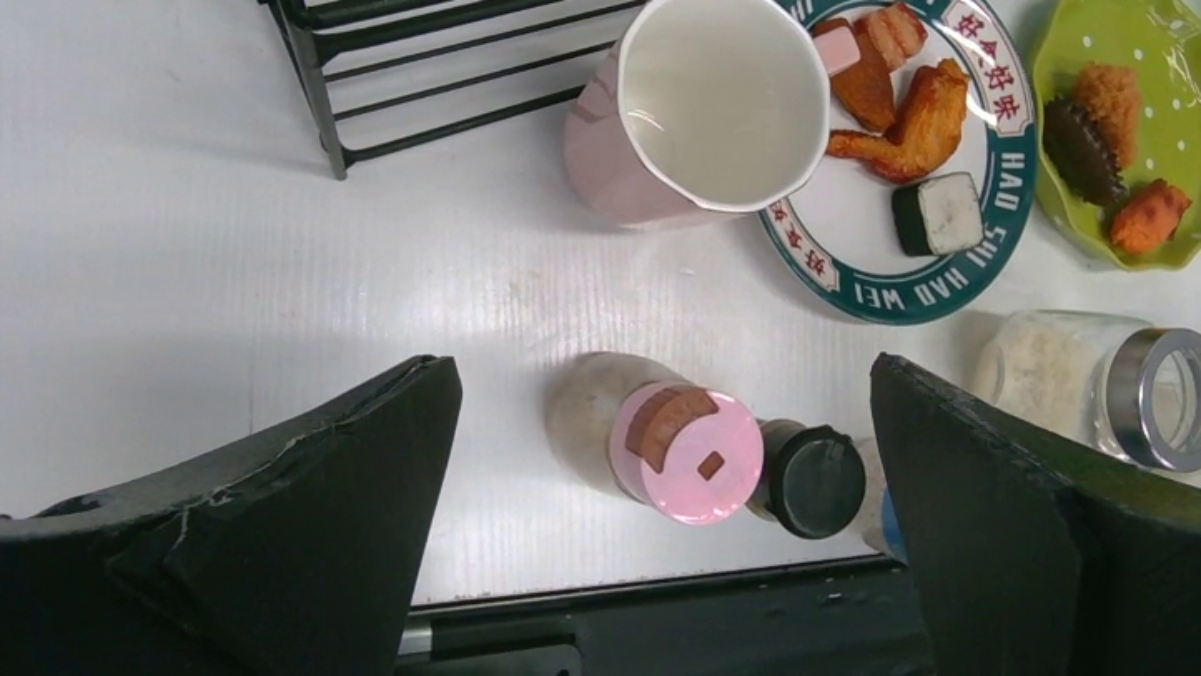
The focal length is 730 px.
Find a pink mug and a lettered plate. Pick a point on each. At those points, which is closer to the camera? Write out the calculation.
Pink mug: pixel (701, 114), depth ≈ 31.6 cm
Lettered plate: pixel (827, 225), depth ≈ 38.9 cm
Depths: 31.6 < 38.9
Answer: pink mug
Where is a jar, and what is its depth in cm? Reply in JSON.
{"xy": [656, 438], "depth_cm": 24.3}
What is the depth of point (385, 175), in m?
0.314
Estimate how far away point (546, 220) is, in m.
0.339
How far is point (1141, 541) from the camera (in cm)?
6.4
